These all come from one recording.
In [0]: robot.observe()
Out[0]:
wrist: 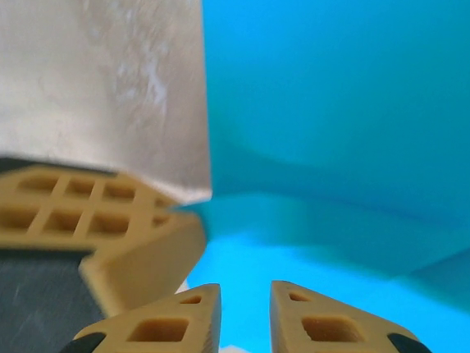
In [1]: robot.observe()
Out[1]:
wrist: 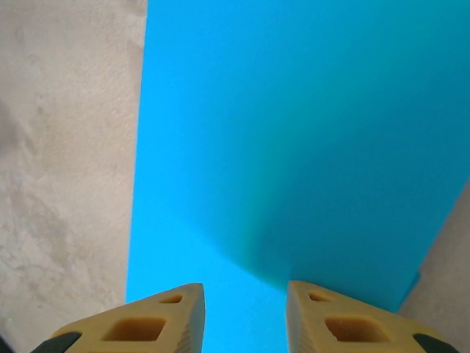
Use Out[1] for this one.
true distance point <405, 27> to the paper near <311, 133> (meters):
0.030
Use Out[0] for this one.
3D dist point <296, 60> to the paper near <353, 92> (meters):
0.020
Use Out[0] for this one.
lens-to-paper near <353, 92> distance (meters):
0.087
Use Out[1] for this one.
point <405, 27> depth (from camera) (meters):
0.064
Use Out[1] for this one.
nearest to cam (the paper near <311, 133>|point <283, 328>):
paper near <311, 133>
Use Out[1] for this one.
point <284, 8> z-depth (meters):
0.076
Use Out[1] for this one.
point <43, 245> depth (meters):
0.210
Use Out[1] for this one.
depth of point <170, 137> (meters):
0.109
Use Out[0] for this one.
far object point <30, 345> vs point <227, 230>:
point <227, 230>
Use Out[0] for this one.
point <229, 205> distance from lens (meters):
0.110
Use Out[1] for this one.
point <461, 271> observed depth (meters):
0.071
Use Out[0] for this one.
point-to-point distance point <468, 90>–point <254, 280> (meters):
0.099
